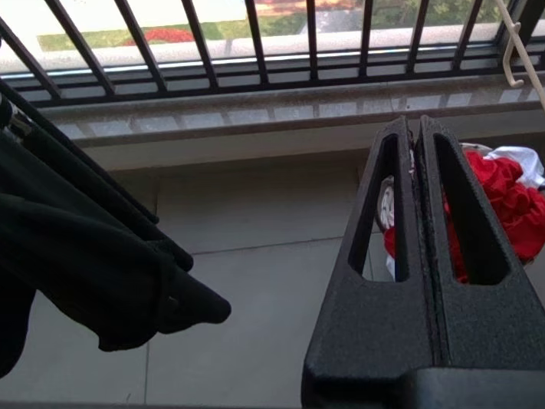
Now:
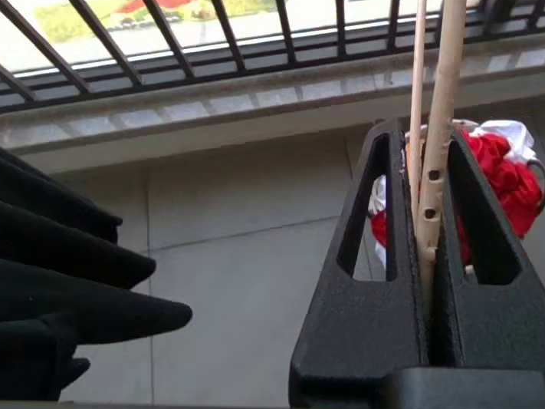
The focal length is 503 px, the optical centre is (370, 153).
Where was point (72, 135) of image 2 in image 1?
[91, 135]
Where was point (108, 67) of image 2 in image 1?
[138, 71]
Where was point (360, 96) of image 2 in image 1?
[376, 117]
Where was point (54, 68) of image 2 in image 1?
[86, 69]
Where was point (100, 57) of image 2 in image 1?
[132, 61]
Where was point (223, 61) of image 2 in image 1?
[248, 74]
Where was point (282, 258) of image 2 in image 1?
[287, 274]
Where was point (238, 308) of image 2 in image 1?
[240, 321]
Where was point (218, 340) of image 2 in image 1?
[216, 352]
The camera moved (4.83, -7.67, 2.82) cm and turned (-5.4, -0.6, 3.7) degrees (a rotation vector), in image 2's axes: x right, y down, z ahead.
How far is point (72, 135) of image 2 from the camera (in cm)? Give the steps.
Same point in image 1: (91, 135)
Lens distortion: small
Corrected for the turn = (91, 135) rotated by (5.4, 0.6, -3.7) degrees = (94, 105)
Disparity in y = 105 − 135 = -30 px
Pixels from centre = 105 − 153 = -48 px
Depth = (focal length × move down − pixels from centre × move ahead) ÷ disparity = (503 × (-7.67) − (-48) × 2.82) ÷ (-30) = (-3858.01 − (-135.36)) ÷ (-30) = -3722.65 ÷ (-30) = 124.1 cm
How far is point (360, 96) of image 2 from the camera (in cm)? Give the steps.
Same point in image 1: (376, 117)
Lens distortion: small
Corrected for the turn = (376, 117) rotated by (5.4, 0.6, -3.7) degrees = (377, 68)
Disparity in y = 68 − 96 = -28 px
Pixels from centre = 68 − 153 = -85 px
Depth = (focal length × move down − pixels from centre × move ahead) ÷ disparity = (503 × (-7.67) − (-85) × 2.82) ÷ (-28) = (-3858.01 − (-239.7)) ÷ (-28) = -3618.31 ÷ (-28) = 129.2 cm
